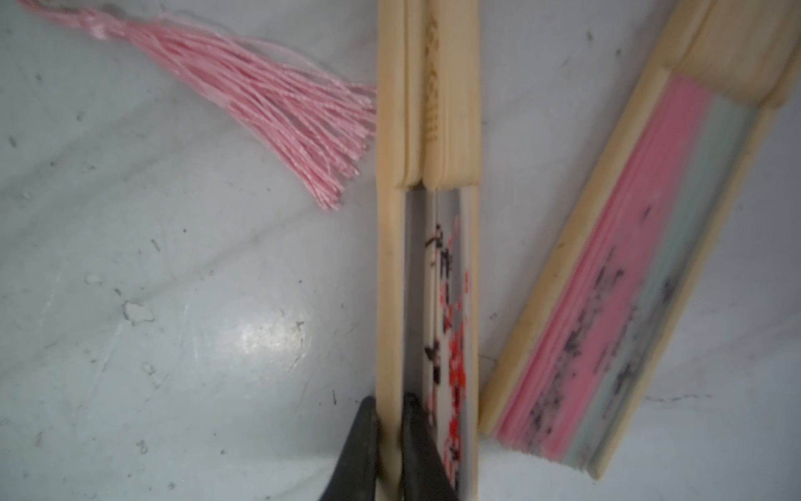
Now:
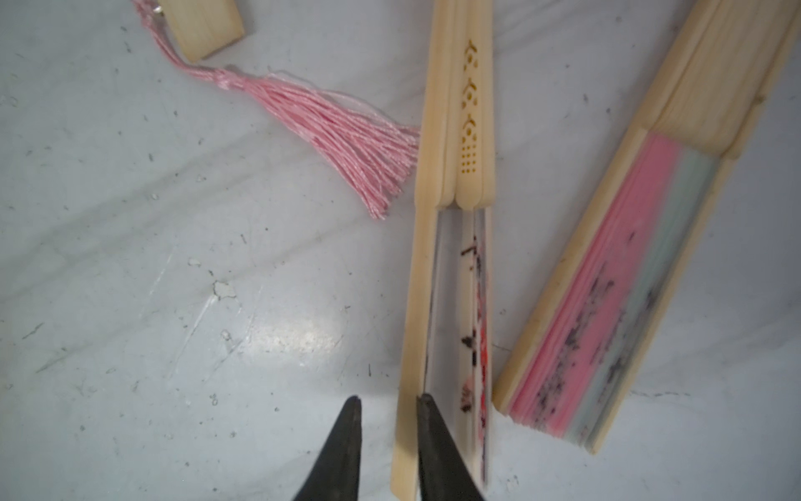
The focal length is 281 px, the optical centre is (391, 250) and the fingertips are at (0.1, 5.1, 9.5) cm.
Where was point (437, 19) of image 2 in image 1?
out of view
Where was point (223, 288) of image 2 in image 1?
[137, 310]
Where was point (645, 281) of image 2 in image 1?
[662, 268]
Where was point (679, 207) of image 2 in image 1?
[706, 172]
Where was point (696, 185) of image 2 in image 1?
[728, 143]
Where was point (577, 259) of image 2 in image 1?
[579, 244]
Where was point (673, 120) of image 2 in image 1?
[704, 57]
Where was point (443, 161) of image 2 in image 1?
[404, 127]
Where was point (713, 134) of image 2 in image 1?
[751, 75]
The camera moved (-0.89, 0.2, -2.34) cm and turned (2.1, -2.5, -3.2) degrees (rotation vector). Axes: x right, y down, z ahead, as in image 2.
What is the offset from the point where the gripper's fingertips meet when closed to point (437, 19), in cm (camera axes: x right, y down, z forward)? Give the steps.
In image 1: out of view, so can't triangulate
Depth: about 8.9 cm
Right of the camera: about 1.5 cm
Down from the camera: about -6.9 cm
From the fingertips = (right, down, depth) - fingertips = (1.5, -6.9, 8.9) - (0.1, 5.1, 9.5) = (1.4, -12.0, -0.6) cm
Between the fingers? no
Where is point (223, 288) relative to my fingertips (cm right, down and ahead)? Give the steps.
In image 1: (137, 310)
Lens distortion: small
Without the rotation = (137, 310) rotated by (-2.1, 2.5, 3.2) degrees = (154, 305)
Disparity in x = 154 - 223 = -69 px
Pixels from centre = 154 - 391 = -237 px
Depth = (focal length * move right - pixels from centre * move ahead) / disparity = (281 * (-0.89) - (-237) * (-2.34)) / (-69) = (-250.09 - 554.58) / (-69) = -804.67 / (-69) = 11.7 cm
Right of the camera = (x - centre x) * depth / focal length = (223 - 391) * 11.7 / 281 = -7.0 cm
Down from the camera = (y - centre y) * depth / focal length = (288 - 250) * 11.7 / 281 = 1.6 cm
From the fingertips = (right, down, depth) - fingertips = (-7.0, 1.6, 11.7) - (0.1, 5.1, 9.5) = (-7.1, -3.5, 2.2) cm
Between the fingers? no
